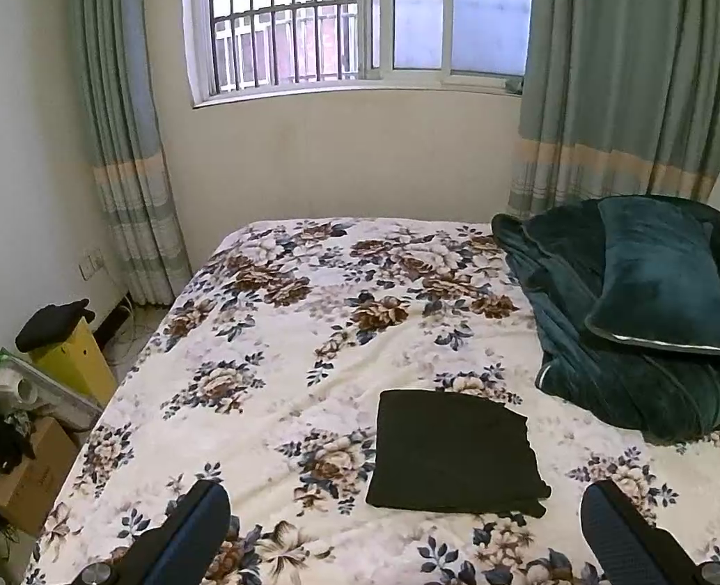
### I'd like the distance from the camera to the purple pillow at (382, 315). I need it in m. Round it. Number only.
no purple pillow in this image

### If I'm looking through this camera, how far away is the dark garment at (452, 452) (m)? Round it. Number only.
0.70

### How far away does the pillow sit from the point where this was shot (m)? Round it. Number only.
0.83

